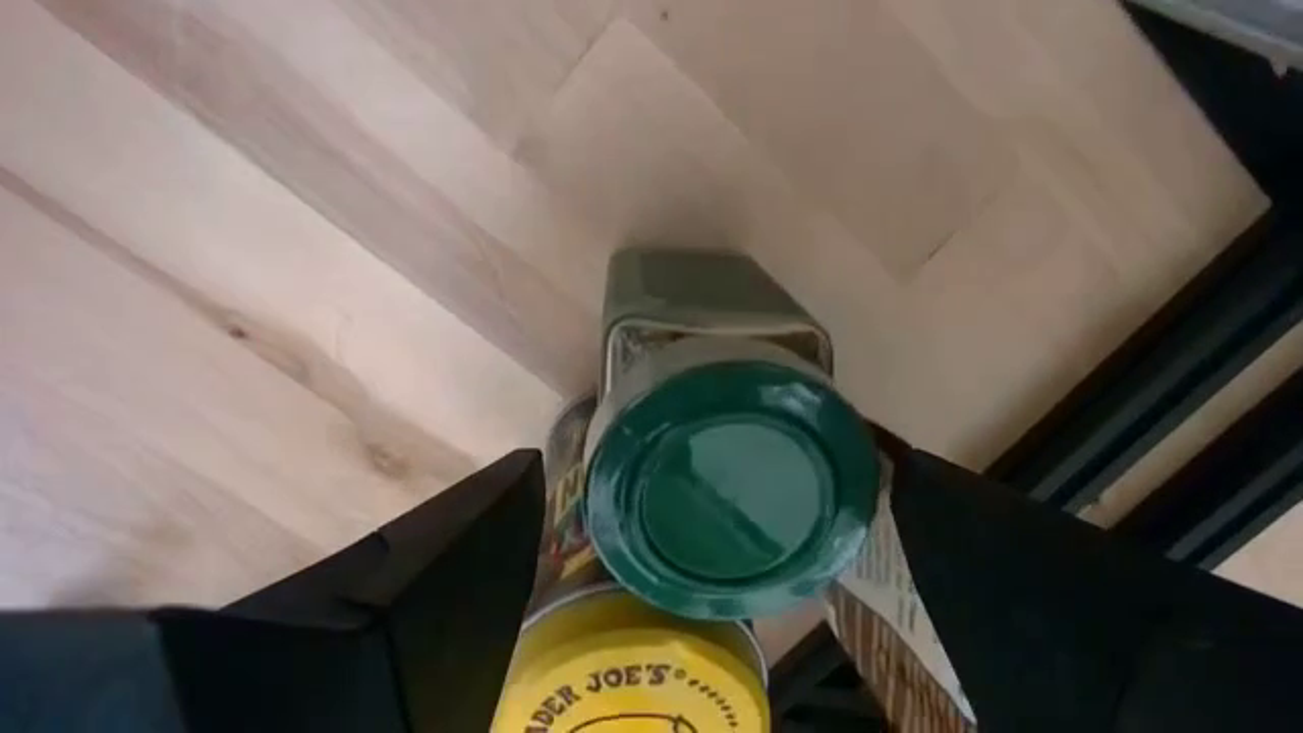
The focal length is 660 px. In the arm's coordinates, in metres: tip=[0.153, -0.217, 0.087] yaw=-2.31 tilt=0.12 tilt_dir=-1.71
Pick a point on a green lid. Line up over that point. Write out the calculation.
Green lid: at (727, 485)
Spot straight below the gripper: (717, 488)
Error right in the picture ≈ -0.001 m
Error up in the picture ≈ 0.007 m
Picture right, in the arm's axes = (cos(yaw), sin(yaw)) = (cos(-2.31), sin(-2.31)) = (-0.674, -0.739)
Picture up, in the arm's axes = (-sin(yaw), cos(yaw)) = (0.739, -0.674)
Move = error right × picture right + error up × picture up = -0.001 × (-0.674, -0.739) + 0.007 × (0.739, -0.674) = (0.006, -0.004) m
Goal = tip + move = (0.153, -0.217) + (0.006, -0.004) = (0.159, -0.221) m
Length of the move = √(0.006² + (-0.004)²) = 0.007 m
Already lined up (within 0.02 m)? 0.007 < 0.02, so yes
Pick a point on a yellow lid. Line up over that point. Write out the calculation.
Yellow lid: at (636, 679)
Spot straight below the gripper: (717, 488)
Error right in the picture ≈ -0.014 m
Error up in the picture ≈ -0.030 m
Picture right, in the arm's axes = (cos(yaw), sin(yaw)) = (cos(-2.31), sin(-2.31)) = (-0.674, -0.739)
Picture up, in the arm's axes = (-sin(yaw), cos(yaw)) = (0.739, -0.674)
Move = error right × picture right + error up × picture up = -0.014 × (-0.674, -0.739) + (-0.030) × (0.739, -0.674) = (-0.013, 0.031) m
Goal = tip + move = (0.153, -0.217) + (-0.013, 0.031) = (0.140, -0.186) m
Length of the move = √((-0.013)² + 0.031²) = 0.034 m
Already lined up (within 0.02 m)? 0.034 ≥ 0.02, so no
